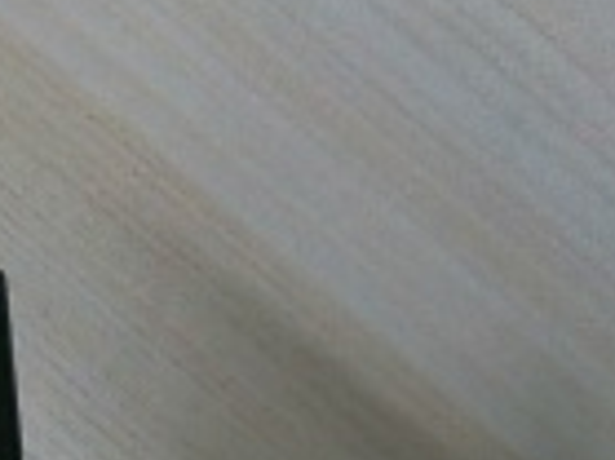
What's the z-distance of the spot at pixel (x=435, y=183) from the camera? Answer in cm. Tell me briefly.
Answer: The spot at pixel (x=435, y=183) is at a depth of 13.4 cm.
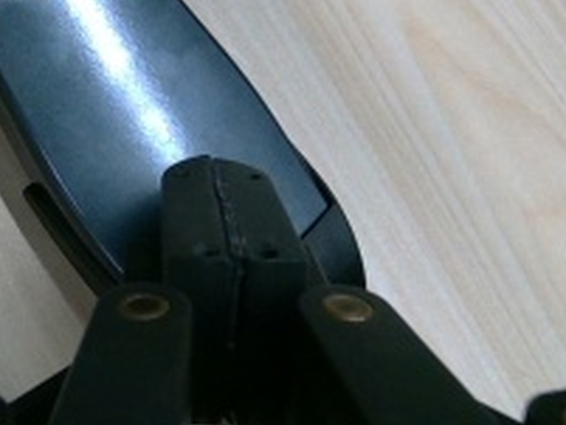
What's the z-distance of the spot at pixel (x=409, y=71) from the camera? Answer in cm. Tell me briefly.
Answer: The spot at pixel (x=409, y=71) is at a depth of 16.3 cm.
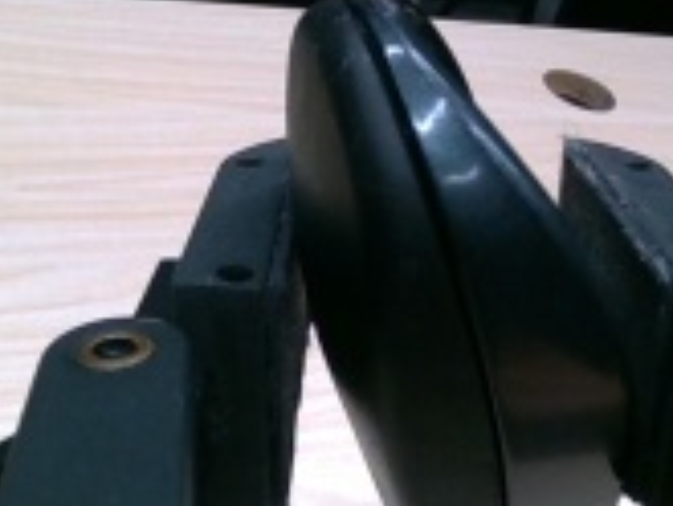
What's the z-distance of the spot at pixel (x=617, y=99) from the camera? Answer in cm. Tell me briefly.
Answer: The spot at pixel (x=617, y=99) is at a depth of 57.3 cm.
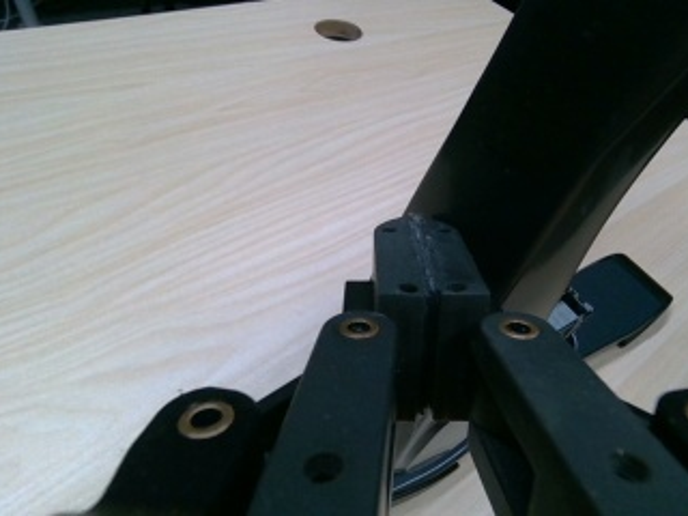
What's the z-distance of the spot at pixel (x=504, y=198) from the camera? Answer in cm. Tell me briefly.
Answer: The spot at pixel (x=504, y=198) is at a depth of 9.9 cm.
